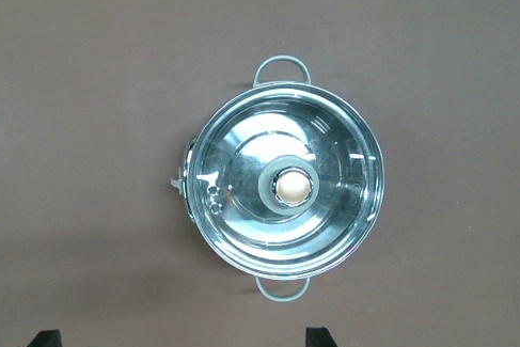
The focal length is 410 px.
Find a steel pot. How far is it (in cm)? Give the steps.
Position in the image: (281, 180)
Endpoints: (219, 254), (352, 108)
Span in pixels = √((352 - 219)² + (254 - 108)²) = 197 px
Real span ≈ 24.4 cm
Distance from the camera = focal length · real span / span in pixels = 410 · 24.4 / 197 = 50.8 cm
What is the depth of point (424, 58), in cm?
62.7
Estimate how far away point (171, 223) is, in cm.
64.6
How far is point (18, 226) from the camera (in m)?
0.648
